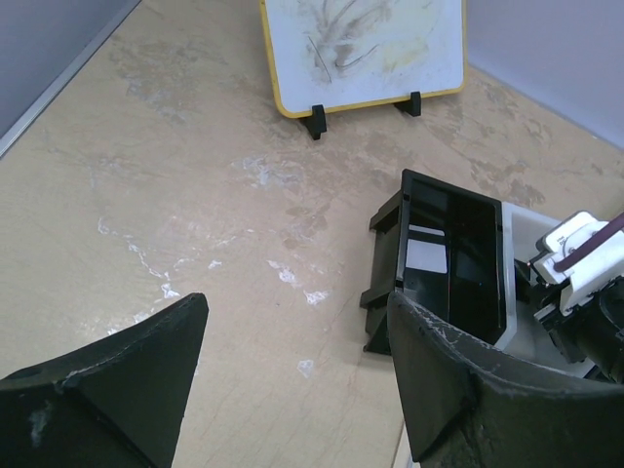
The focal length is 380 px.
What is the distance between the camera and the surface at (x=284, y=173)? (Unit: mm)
432 millimeters

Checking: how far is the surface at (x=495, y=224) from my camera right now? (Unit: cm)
39.4 centimeters

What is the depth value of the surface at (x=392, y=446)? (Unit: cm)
36.3 centimeters

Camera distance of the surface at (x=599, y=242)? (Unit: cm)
26.9 centimeters

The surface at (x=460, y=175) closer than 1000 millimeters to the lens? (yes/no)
Yes

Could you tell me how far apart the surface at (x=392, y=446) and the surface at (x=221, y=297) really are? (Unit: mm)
218 millimeters

